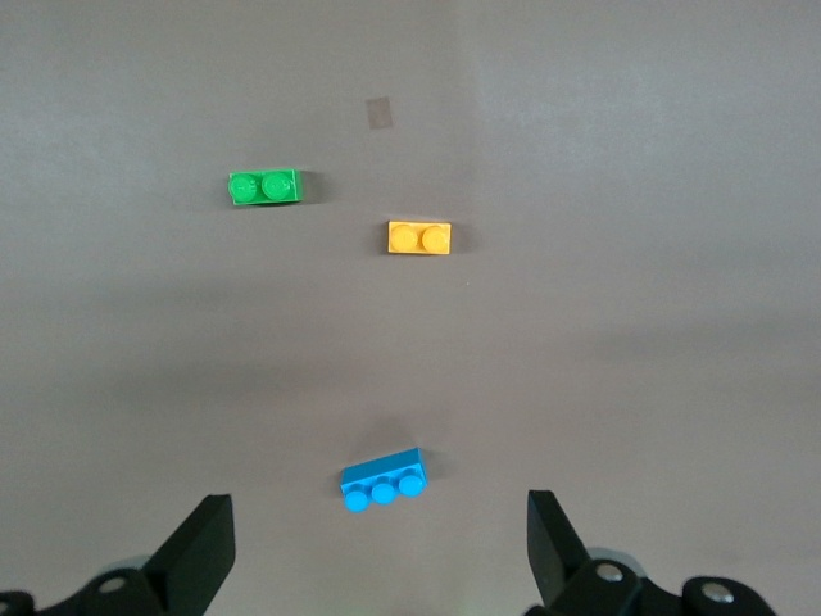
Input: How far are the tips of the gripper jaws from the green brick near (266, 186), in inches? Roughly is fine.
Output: Approx. 15 in.
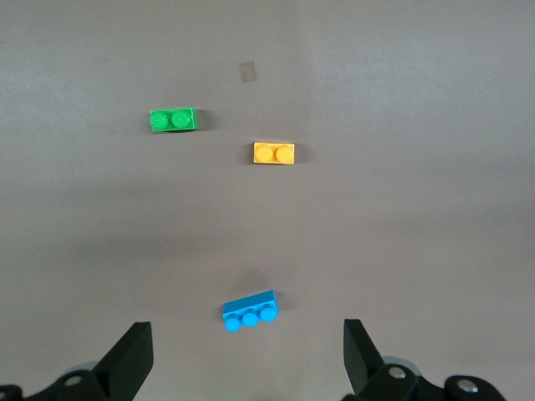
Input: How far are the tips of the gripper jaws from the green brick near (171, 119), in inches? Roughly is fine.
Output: Approx. 15 in.
